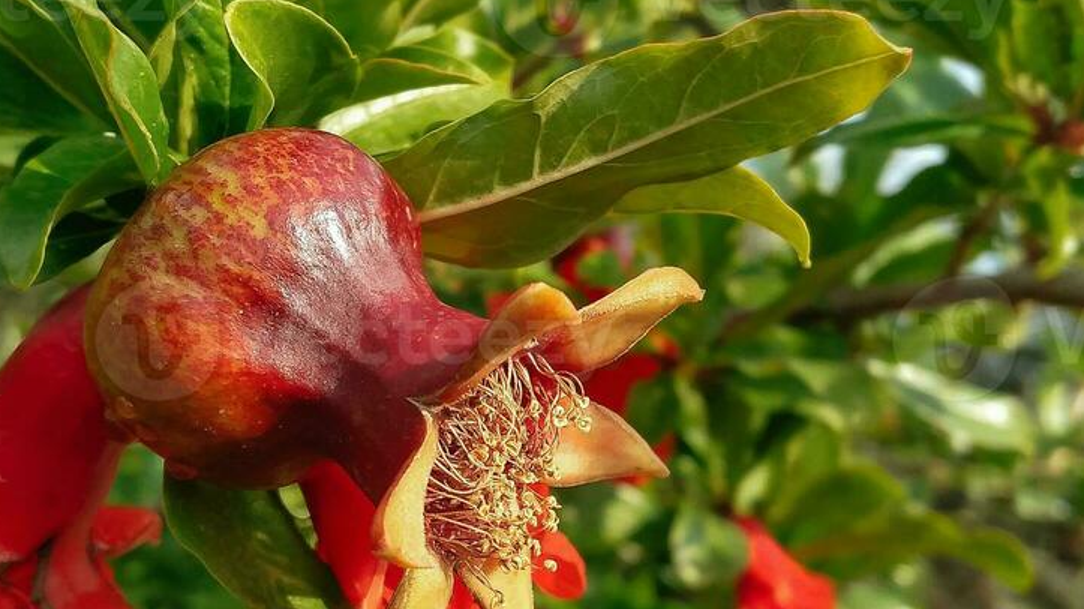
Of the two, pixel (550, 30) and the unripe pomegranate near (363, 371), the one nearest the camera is the unripe pomegranate near (363, 371).
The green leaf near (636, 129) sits 15.3 cm from the camera.
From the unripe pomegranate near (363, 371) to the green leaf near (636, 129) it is 3.8 cm.
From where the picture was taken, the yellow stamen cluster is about 16.1 cm away.
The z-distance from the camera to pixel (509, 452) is 16.2 cm.
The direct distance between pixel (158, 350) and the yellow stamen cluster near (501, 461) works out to 3.9 cm.
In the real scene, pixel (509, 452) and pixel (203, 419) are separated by 3.4 cm, point to point.
